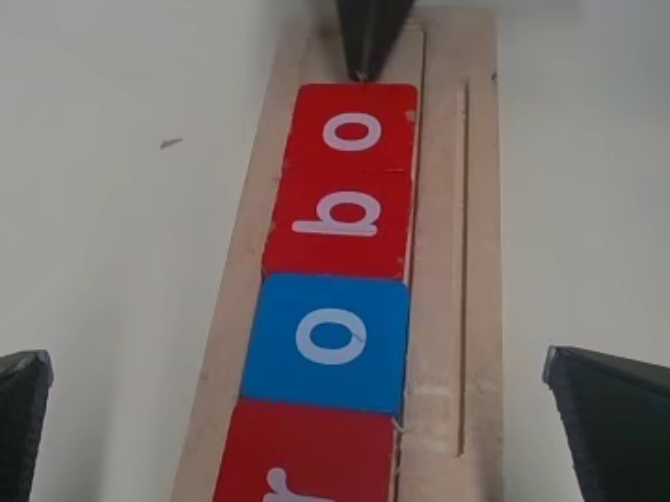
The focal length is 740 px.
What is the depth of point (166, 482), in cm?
13.3
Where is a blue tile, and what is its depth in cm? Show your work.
Pixel: (330, 333)
Endpoints: (252, 331), (407, 349)
Size in the image = √((407 - 252)² + (349 - 331)²) = 156 px
Actual size ≈ 2.8 cm
Distance from the camera = focal length × actual size / size in the image = 740 × 2.8 / 156 = 13.3 cm
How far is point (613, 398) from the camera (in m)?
0.086
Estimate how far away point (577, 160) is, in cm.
16.4
